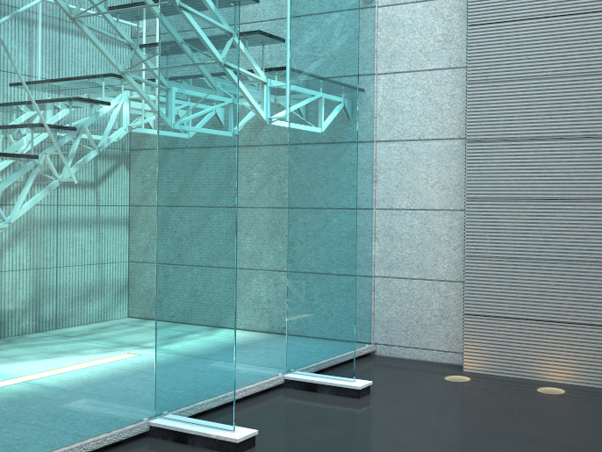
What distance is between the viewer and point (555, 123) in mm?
3891

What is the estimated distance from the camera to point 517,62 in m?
4.00

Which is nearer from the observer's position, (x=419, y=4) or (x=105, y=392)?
(x=105, y=392)

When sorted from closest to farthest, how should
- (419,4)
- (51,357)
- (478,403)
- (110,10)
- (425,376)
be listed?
(51,357)
(110,10)
(478,403)
(425,376)
(419,4)

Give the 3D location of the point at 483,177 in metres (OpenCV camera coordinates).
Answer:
(0.97, -0.26, 4.09)

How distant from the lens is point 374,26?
15.1 feet

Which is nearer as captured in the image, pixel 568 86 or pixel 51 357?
pixel 51 357

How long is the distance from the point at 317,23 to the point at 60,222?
1.70 m

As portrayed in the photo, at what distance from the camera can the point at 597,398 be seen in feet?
11.8

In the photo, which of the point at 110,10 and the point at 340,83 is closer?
the point at 110,10

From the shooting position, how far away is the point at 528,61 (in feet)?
13.0

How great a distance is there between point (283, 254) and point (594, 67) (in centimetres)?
179

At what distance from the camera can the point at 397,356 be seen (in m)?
4.59

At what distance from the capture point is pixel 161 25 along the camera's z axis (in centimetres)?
301

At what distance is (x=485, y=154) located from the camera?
4.09 m

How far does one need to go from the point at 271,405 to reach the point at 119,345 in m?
0.87

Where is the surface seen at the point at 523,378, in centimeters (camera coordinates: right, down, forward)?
(115, 79, 402)

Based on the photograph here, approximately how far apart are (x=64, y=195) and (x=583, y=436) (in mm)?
2141

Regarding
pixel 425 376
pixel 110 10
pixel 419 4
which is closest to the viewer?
pixel 110 10

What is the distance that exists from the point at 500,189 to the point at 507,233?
233mm

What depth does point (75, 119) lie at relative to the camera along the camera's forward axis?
2.68m

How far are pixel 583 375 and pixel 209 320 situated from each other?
2.03 m

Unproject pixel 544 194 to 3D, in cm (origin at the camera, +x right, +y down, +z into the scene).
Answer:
(125, -16, 394)
